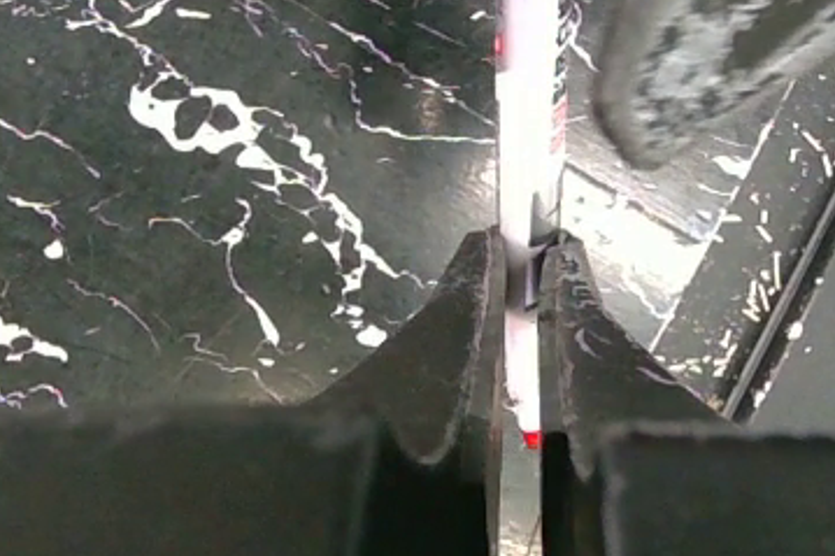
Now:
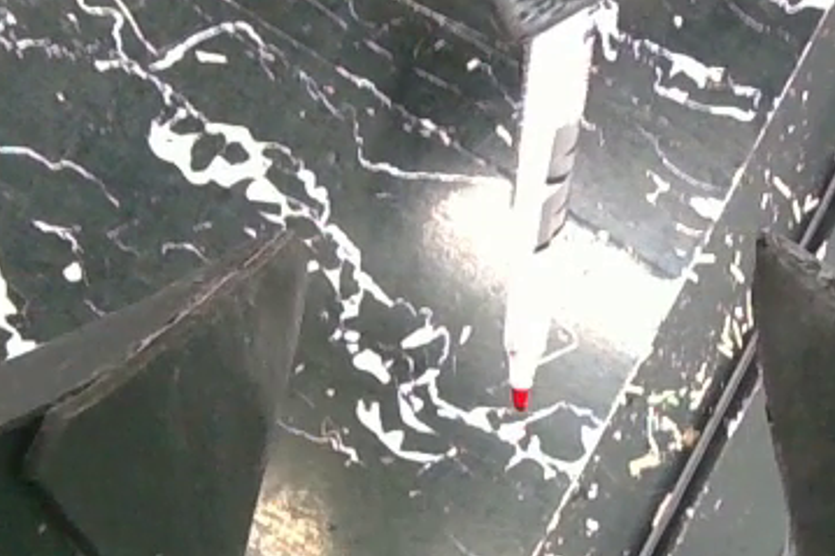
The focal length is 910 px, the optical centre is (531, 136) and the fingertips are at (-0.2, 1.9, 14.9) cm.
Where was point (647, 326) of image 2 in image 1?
[669, 293]
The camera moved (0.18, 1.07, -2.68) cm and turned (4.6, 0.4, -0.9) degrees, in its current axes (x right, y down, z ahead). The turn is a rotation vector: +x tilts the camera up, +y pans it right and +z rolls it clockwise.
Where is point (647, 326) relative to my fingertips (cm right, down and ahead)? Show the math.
In image 1: (669, 293)
Lens distortion: small
Without the rotation = (669, 293) rotated by (-4.6, -0.4, 0.9) degrees = (662, 371)
Shift in y = 371 − 326 = 45 px
Pixels from centre = 371 − 136 = 235 px
Depth = (focal length × move down − pixels from centre × move ahead) ÷ shift = (910 × 1.07 − 235 × (-2.68)) ÷ 45 = (973.7 − (-629.8)) ÷ 45 = 1603.5 ÷ 45 = 35.6 cm
Right of the camera = (x − centre x) × depth ÷ focal length = (647 − 531) × 35.6 ÷ 910 = 4.5 cm
Down from the camera = (y − centre y) × depth ÷ focal length = (326 − 136) × 35.6 ÷ 910 = 7.4 cm
From the fingertips = (right, down, depth) − fingertips = (4.5, 7.4, 35.6) − (-0.2, 1.9, 14.9) = (4.7, 5.5, 20.7) cm
Would the fingertips close on that exact spot? no
